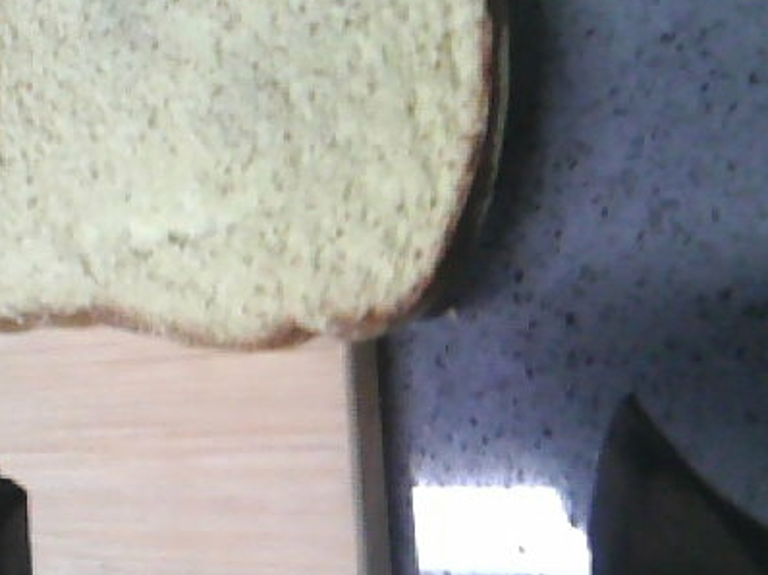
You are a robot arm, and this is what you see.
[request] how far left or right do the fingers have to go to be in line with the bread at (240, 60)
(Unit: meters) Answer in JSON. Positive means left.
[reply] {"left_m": 0.014}
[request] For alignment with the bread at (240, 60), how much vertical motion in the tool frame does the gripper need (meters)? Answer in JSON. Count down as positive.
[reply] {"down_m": -0.037}
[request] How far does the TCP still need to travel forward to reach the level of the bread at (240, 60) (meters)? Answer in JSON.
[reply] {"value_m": 0.128}
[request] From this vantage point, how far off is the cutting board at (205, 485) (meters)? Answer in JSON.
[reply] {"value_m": 0.240}
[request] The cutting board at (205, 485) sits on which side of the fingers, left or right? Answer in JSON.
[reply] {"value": "left"}
